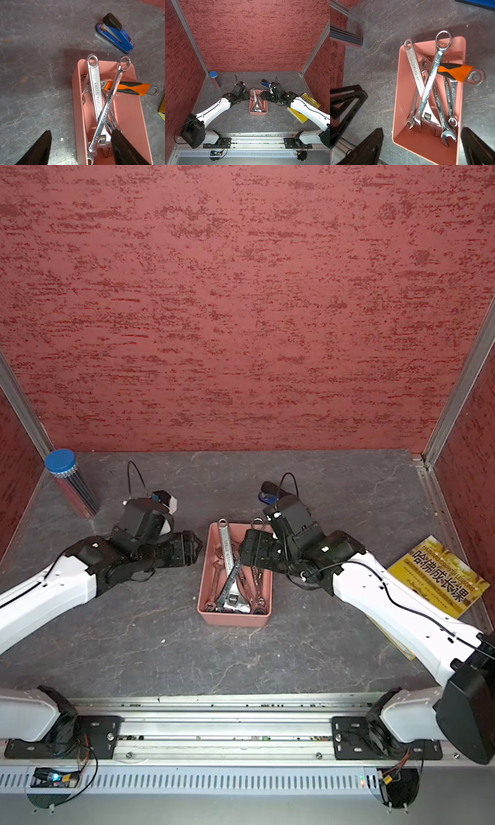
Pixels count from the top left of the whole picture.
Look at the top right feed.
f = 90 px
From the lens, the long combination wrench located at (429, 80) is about 21.7 centimeters away.
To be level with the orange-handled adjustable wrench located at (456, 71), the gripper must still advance 8.9 centimeters.
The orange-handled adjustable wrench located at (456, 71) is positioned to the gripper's right.
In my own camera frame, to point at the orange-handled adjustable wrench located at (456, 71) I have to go up.
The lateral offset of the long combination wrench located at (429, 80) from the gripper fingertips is 2.0 centimeters to the right.
